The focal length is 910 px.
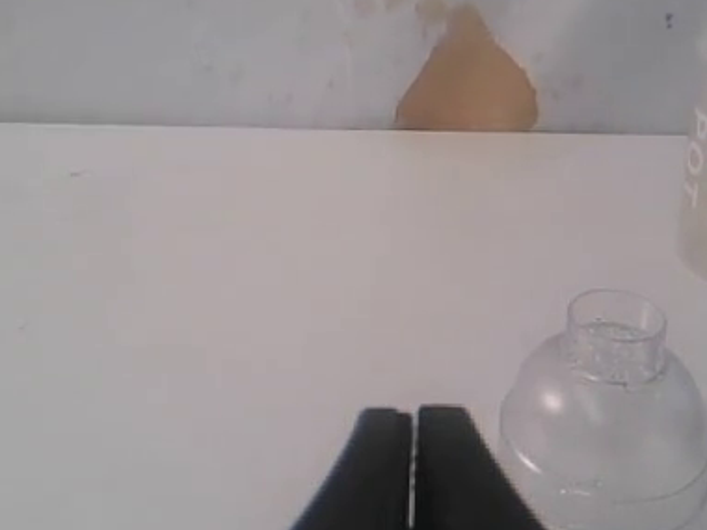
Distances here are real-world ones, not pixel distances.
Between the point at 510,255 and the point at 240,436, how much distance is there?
222mm

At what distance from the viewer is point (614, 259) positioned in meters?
0.56

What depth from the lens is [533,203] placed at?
0.63 m

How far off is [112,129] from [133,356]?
32.7 centimetres

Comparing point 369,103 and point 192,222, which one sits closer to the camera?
point 192,222

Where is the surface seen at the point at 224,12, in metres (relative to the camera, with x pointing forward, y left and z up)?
(0.704, 0.100, 0.195)

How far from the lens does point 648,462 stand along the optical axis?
360mm

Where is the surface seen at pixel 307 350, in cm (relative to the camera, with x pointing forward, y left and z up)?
(48.4, 2.4, -4.5)

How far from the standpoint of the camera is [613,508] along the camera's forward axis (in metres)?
0.36

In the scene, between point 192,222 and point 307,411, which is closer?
point 307,411

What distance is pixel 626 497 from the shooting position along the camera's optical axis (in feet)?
1.19

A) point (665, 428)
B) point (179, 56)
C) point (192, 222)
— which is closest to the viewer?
point (665, 428)

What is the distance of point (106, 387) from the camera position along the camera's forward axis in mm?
461

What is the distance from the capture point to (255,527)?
38.0 cm

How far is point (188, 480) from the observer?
404 mm

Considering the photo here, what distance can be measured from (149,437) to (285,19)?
1.270 ft

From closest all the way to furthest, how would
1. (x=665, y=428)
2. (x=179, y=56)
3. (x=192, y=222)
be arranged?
(x=665, y=428) → (x=192, y=222) → (x=179, y=56)

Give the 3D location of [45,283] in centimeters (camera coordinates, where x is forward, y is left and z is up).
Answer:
(54.7, 17.9, -1.0)

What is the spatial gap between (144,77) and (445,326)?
0.37 meters

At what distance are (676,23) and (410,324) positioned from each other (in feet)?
1.18

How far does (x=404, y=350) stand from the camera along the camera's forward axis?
483 mm

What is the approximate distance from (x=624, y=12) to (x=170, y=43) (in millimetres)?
353

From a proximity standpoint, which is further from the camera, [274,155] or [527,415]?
[274,155]
